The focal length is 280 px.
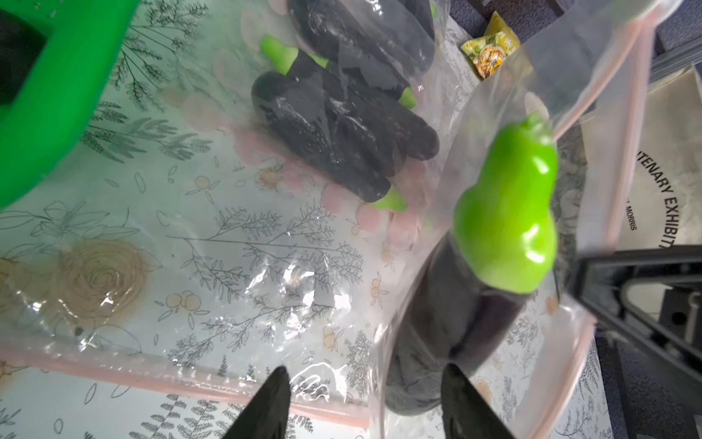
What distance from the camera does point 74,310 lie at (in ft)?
0.514

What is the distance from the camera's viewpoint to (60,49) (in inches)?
3.88

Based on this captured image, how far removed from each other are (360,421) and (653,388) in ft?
2.113

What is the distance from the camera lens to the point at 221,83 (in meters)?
0.227

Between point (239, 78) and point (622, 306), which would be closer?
point (622, 306)

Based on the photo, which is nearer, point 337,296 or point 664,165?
point 337,296

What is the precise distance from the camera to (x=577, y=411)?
1.442 ft

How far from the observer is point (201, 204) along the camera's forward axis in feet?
0.660

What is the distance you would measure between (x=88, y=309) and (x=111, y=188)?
0.065m

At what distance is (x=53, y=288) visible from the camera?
15.4 centimetres

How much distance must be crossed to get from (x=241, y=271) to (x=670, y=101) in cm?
61.2

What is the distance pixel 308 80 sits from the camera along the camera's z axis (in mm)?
228

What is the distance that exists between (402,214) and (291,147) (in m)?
0.142

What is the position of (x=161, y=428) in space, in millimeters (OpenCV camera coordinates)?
(-108, 111, 166)

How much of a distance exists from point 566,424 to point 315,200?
49.4 centimetres

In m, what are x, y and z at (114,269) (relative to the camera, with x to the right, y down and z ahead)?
(-0.136, 0.027, 0.169)

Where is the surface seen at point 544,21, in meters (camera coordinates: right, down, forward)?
(0.371, -0.355, 0.522)

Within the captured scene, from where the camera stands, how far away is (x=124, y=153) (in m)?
0.183

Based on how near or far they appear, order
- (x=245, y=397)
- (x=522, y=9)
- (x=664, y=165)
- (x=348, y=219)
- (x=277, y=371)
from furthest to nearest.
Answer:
1. (x=522, y=9)
2. (x=664, y=165)
3. (x=348, y=219)
4. (x=245, y=397)
5. (x=277, y=371)

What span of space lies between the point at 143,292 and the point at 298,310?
0.100m

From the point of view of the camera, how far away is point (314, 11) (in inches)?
9.37

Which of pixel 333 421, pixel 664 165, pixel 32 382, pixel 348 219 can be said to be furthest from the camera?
pixel 664 165

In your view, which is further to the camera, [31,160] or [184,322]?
[184,322]
